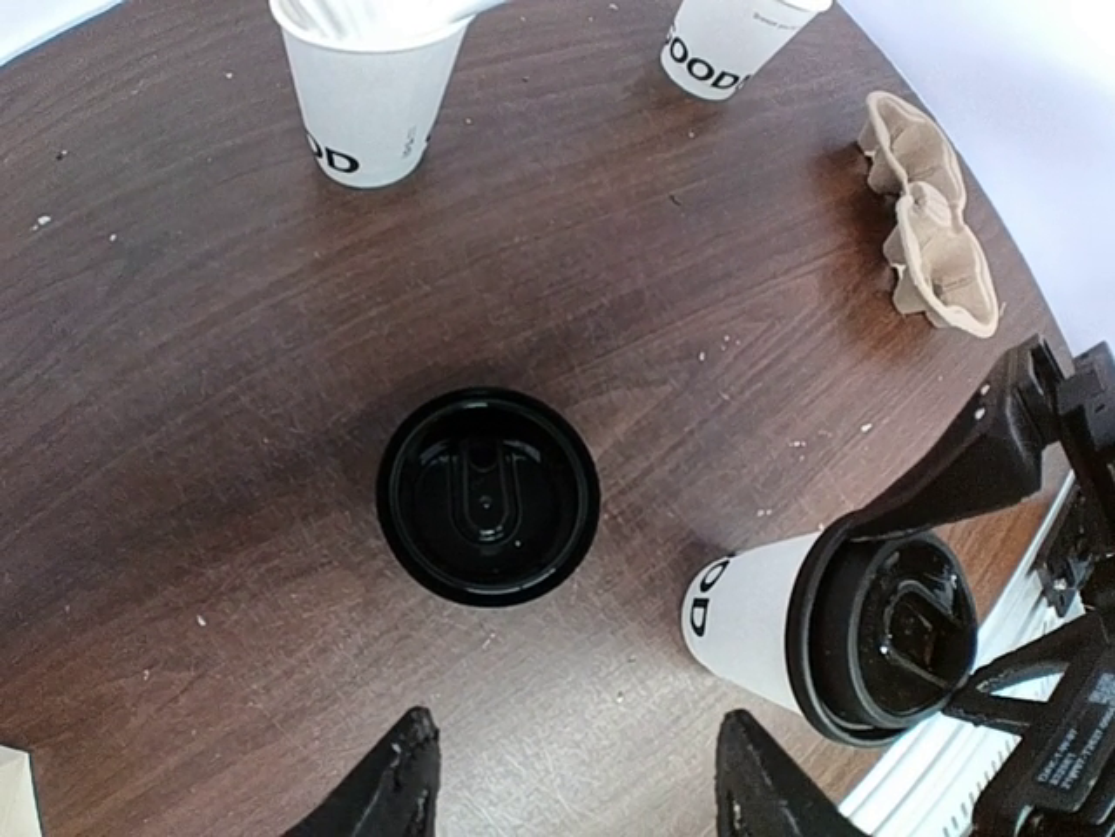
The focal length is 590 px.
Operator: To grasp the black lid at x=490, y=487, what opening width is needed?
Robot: ~3.4 inches
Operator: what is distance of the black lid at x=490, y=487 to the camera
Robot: ~9.6 inches
